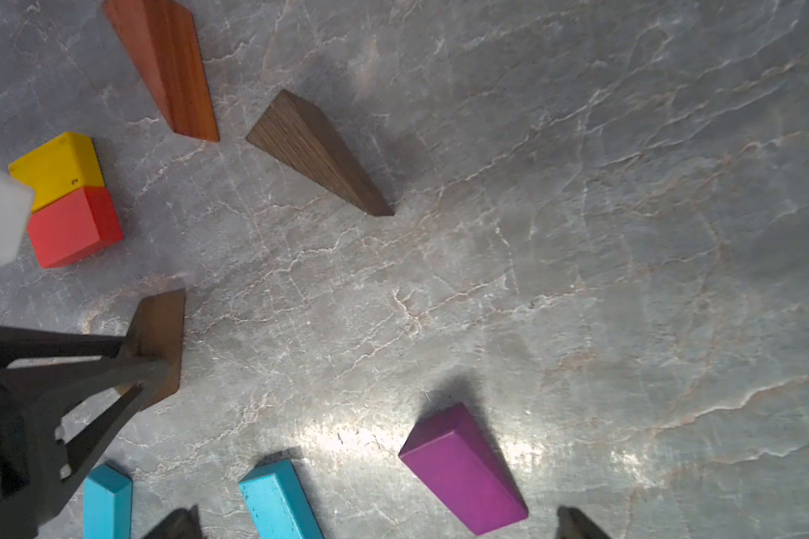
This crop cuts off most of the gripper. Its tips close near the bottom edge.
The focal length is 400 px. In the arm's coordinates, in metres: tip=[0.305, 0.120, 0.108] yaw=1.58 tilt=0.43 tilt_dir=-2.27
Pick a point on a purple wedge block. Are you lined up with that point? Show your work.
Purple wedge block: pixel (448, 455)
Where the gripper would land: (442, 386)
Error right in the picture: about 0.008 m
Error up in the picture: about -0.019 m
Picture right, in the arm's axes = (cos(yaw), sin(yaw)) = (cos(1.58), sin(1.58)) = (-0.009, 1.000)
Picture up, in the arm's axes = (-sin(yaw), cos(yaw)) = (-1.000, -0.009)
Move = error right * picture right + error up * picture up = 0.008 * (-0.009, 1.000) + (-0.019) * (-1.000, -0.009) = (0.019, 0.008) m
New position = tip + move = (0.305, 0.120) + (0.019, 0.008) = (0.324, 0.128) m
Length of the move = sqrt(0.019^2 + 0.008^2) = 0.021 m
Lined up (within 0.02 m)? 0.021 >= 0.02, so no
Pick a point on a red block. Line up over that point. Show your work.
Red block: pixel (72, 228)
Where the gripper would land: (442, 386)
Error right in the picture: about -0.214 m
Error up in the picture: about 0.069 m
Picture right, in the arm's axes = (cos(yaw), sin(yaw)) = (cos(1.58), sin(1.58)) = (-0.009, 1.000)
Picture up, in the arm's axes = (-sin(yaw), cos(yaw)) = (-1.000, -0.009)
Move = error right * picture right + error up * picture up = -0.214 * (-0.009, 1.000) + 0.069 * (-1.000, -0.009) = (-0.067, -0.215) m
New position = tip + move = (0.305, 0.120) + (-0.067, -0.215) = (0.238, -0.095) m
Length of the move = sqrt((-0.067)^2 + (-0.215)^2) = 0.225 m
Lined up already (within 0.02 m)? 0.225 >= 0.02, so no
